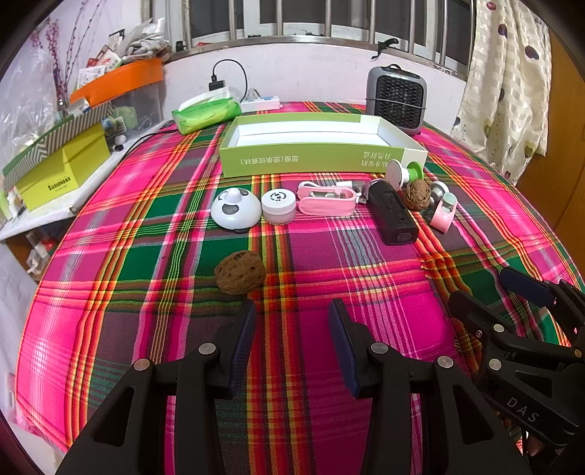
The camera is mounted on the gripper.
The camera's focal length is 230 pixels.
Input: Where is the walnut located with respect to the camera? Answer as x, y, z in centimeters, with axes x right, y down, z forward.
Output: (11.3, -4.8, 17.8)
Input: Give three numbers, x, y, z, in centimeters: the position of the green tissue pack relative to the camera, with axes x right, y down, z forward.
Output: (-17.5, -27.5, 37.6)
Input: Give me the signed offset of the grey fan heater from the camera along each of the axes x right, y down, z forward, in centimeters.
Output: (19.1, -27.4, 31.3)
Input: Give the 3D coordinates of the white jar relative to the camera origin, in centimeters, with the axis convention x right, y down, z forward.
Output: (-1.0, -3.1, 16.5)
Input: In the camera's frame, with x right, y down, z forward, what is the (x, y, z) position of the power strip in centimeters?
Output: (-7.4, -34.9, 46.1)
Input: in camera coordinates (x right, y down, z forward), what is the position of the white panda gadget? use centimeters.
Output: (-4.3, -3.0, 16.7)
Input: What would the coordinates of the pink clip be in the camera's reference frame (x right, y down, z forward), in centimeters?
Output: (2.8, -3.8, 17.5)
